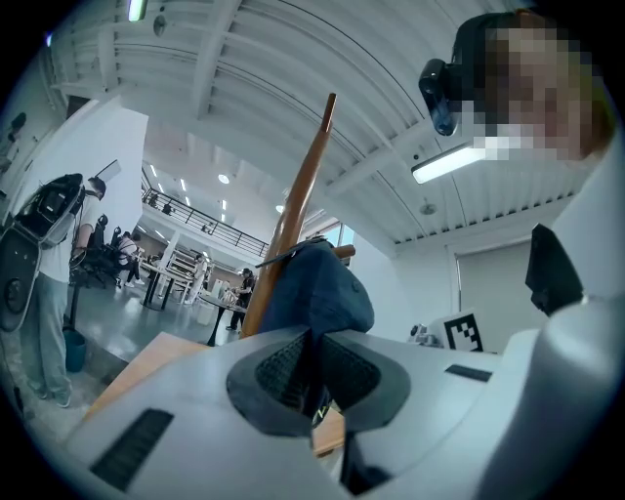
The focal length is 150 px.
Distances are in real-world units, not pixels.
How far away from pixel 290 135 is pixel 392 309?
3.252 m

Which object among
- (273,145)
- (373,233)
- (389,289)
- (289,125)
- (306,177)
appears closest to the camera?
(306,177)

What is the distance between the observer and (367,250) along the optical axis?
354.2 cm

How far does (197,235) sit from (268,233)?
3.211 meters

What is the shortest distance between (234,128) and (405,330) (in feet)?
12.950

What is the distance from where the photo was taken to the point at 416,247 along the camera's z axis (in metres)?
2.542

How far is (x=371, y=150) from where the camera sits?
1344mm

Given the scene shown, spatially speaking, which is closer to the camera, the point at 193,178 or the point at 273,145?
the point at 273,145

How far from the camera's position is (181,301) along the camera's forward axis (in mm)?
3472

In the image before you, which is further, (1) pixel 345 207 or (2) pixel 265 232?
(2) pixel 265 232

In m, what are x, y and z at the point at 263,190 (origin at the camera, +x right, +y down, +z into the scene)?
(-2.203, -2.713, 6.173)

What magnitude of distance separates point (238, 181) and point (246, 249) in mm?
3142

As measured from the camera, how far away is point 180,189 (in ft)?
16.823

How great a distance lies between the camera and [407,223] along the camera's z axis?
2.199 metres

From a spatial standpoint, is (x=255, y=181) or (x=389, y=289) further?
(x=255, y=181)

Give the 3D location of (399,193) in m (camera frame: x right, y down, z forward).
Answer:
(1.167, -0.767, 1.728)

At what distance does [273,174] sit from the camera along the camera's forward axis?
1.621 m

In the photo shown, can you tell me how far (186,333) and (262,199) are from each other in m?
5.955

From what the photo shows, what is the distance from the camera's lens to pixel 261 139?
1.447 metres

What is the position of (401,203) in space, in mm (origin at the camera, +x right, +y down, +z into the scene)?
(1270, -677, 1856)

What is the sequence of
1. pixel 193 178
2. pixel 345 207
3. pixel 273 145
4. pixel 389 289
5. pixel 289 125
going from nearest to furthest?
1. pixel 289 125
2. pixel 273 145
3. pixel 345 207
4. pixel 389 289
5. pixel 193 178

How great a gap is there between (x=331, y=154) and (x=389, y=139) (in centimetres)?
64.6

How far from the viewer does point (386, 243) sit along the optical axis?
105.38 inches
